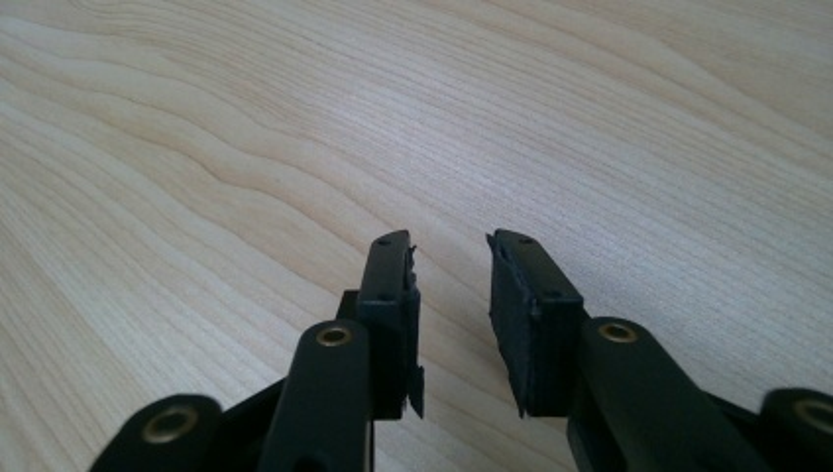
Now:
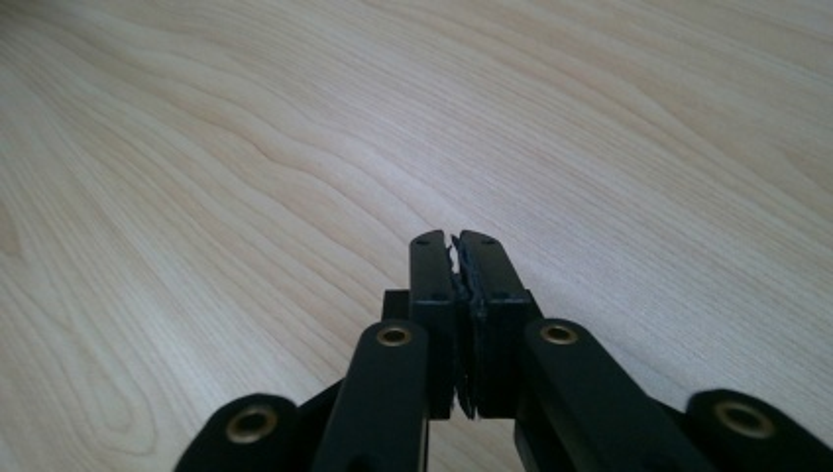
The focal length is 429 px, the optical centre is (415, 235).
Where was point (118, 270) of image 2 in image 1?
[54, 332]
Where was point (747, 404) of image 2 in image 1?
on the gripper
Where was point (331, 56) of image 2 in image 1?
[281, 43]
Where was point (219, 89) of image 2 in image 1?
[156, 98]
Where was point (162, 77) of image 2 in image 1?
[91, 91]
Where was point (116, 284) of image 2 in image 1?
[53, 350]
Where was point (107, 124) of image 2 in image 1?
[33, 154]
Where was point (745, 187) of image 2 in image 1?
[816, 159]
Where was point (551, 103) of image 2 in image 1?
[552, 73]
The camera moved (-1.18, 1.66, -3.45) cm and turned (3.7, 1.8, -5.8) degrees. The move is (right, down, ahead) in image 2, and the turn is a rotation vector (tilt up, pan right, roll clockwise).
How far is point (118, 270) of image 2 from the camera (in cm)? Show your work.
In image 1: (54, 332)
Lens distortion: small
With the camera's turn undone = (54, 332) rotated by (-3.7, -1.8, 5.8) degrees = (15, 325)
Shift in x = 15 - 118 = -103 px
Pixels from centre = 15 - 415 = -400 px
Depth = (focal length * move right - pixels from centre * move ahead) / shift = (429 * (-1.18) - (-400) * (-3.45)) / (-103) = (-506.22 - 1380) / (-103) = -1886.22 / (-103) = 18.3 cm
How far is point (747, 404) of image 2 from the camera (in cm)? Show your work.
In image 1: it moves with the camera, so can't triangulate
Estimated depth: about 5.7 cm
